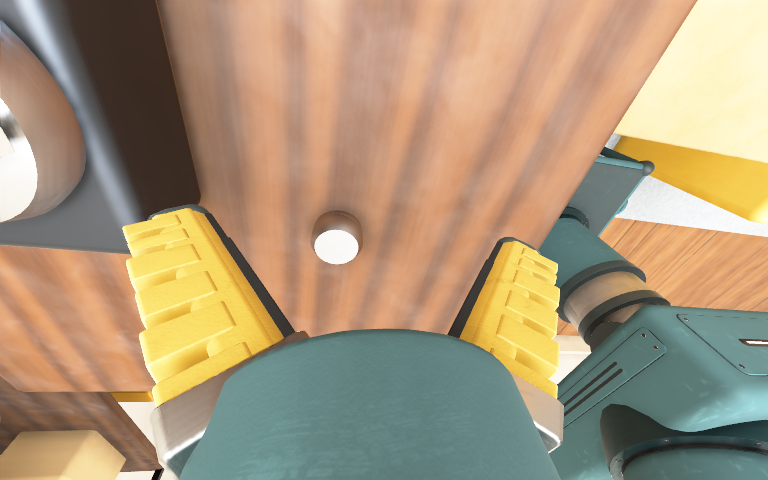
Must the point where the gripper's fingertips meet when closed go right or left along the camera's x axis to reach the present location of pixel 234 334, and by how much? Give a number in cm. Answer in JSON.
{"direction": "left", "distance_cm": 2.3}

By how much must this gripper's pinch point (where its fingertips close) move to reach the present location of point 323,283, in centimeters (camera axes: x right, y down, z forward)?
(-5.4, 4.0, 16.3)

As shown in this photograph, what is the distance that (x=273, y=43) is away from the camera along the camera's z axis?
0.531ft

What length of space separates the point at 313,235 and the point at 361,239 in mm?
39

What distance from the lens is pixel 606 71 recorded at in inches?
7.33

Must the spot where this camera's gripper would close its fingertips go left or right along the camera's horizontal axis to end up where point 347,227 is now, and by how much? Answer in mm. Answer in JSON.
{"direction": "left", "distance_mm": 20}

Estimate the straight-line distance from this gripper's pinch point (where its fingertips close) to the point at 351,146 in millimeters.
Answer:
113

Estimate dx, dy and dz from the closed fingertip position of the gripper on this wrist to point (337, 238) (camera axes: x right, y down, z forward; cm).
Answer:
(-2.9, -0.6, 10.2)

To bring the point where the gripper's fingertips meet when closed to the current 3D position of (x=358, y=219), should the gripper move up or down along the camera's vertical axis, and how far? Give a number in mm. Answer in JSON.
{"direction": "up", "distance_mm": 23}

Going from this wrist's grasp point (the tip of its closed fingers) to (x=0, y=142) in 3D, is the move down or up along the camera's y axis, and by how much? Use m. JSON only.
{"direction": "up", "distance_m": 0.036}

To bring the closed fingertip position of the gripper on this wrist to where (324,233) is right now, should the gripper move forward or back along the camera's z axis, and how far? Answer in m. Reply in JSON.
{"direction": "forward", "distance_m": 0.098}

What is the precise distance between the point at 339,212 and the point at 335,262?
0.043 meters

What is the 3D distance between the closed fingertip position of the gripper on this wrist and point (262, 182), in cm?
13.7

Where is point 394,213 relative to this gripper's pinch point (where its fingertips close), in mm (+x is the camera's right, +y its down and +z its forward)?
(18, -28, 121)

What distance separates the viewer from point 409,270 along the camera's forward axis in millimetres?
281

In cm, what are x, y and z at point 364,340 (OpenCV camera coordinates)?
(-0.3, 1.6, 4.4)

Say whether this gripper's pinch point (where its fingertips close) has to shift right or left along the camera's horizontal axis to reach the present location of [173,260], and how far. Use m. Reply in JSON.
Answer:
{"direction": "left", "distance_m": 0.047}

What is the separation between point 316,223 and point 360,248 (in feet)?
0.140

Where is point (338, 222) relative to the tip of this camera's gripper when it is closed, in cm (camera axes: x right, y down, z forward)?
(-2.7, -1.9, 10.0)

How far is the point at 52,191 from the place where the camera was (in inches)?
4.43
